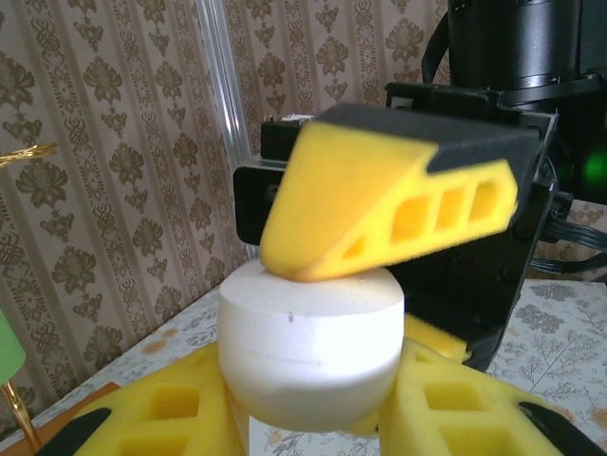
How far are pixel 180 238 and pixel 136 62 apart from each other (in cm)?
33.3

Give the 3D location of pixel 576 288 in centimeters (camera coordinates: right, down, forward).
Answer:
(43.2, 9.6, 58.6)

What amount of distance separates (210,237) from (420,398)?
2.591ft

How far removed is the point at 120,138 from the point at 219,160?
0.821 feet

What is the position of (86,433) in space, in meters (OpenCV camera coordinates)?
(-0.034, 0.031, 0.056)

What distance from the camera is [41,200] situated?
51.6 cm

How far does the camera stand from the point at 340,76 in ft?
2.39

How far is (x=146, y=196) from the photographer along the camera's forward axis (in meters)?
0.67

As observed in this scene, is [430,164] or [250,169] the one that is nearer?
[430,164]

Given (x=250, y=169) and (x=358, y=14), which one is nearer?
(x=250, y=169)

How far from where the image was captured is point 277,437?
15.80 inches

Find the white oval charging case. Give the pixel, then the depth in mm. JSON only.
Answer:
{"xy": [308, 343], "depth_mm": 62}

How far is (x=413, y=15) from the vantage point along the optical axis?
2.105 ft

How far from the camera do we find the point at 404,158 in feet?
0.24

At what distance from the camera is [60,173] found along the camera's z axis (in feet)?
1.77

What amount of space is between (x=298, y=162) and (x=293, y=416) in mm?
51

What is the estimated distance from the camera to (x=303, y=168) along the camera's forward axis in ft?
0.27

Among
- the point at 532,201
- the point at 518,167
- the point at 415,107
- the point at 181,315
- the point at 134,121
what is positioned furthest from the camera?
the point at 181,315
